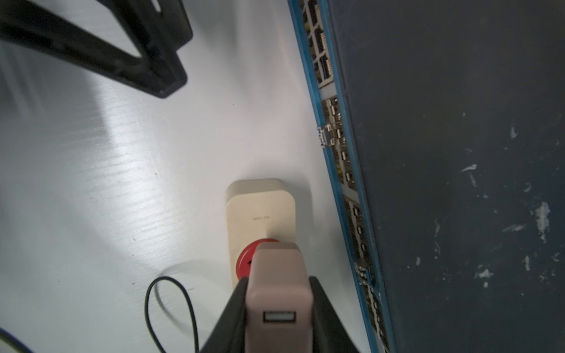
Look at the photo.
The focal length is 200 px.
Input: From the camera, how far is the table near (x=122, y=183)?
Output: 13.7 cm
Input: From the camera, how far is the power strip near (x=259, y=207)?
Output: 12.4 cm
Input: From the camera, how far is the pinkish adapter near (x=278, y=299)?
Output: 7.3 cm
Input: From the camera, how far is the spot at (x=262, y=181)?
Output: 14.1 cm
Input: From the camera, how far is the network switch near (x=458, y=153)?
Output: 12.5 cm
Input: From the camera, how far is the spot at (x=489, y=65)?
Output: 11.7 cm
